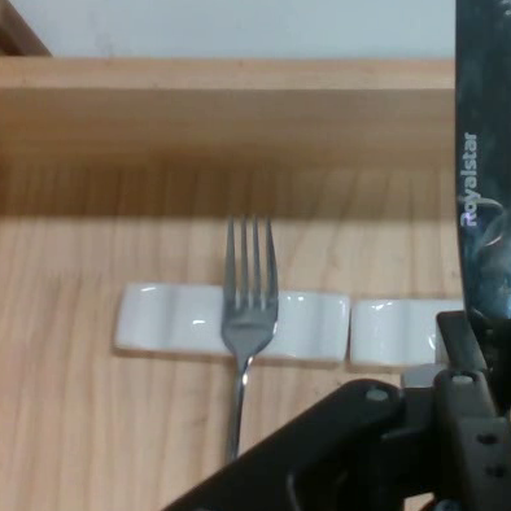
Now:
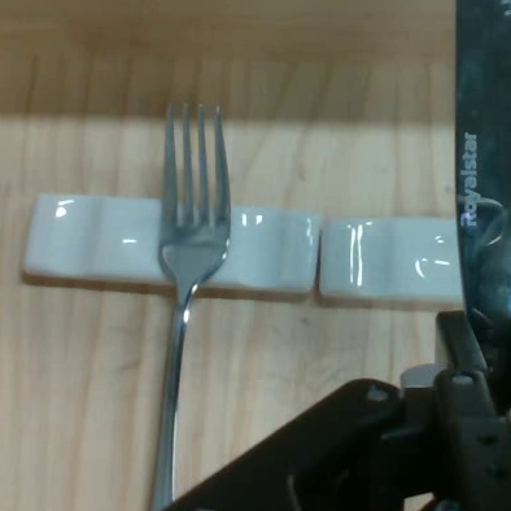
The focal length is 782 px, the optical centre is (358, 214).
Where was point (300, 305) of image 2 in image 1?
[334, 371]
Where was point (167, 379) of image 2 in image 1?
[229, 433]
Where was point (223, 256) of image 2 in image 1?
[273, 331]
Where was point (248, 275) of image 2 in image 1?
[293, 347]
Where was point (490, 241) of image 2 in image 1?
moved
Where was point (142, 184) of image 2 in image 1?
[206, 274]
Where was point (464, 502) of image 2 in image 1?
on the gripper
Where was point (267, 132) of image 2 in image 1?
[306, 229]
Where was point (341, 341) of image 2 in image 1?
hidden
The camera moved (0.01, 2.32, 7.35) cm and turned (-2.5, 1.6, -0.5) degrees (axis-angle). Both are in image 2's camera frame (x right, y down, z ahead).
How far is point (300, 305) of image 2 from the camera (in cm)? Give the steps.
In image 1: (334, 371)
Lens distortion: small
With the camera's turn undone = (334, 371) rotated by (2.5, -1.6, 0.5) degrees = (311, 336)
Shift in y = 336 - 305 = 31 px
Pixels from centre = 336 - 214 = 122 px
Depth = (focal length * move down - pixels from centre * move ahead) / shift = (782 * 2.32 - 122 * 7.35) / 31 = (1814.24 - 896.7) / 31 = 917.54 / 31 = 29.6 cm
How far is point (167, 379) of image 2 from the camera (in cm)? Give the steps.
In image 1: (229, 433)
Lens distortion: small
With the camera's turn undone = (229, 433) rotated by (2.5, -1.6, 0.5) degrees = (206, 396)
Shift in x = 206 - 167 = 39 px
Pixels from centre = 206 - 358 = -152 px
Depth = (focal length * move right - pixels from centre * move ahead) / shift = (782 * 0.01 - (-152) * 7.35) / 39 = (7.82 - (-1117.2)) / 39 = 1125.02 / 39 = 28.8 cm
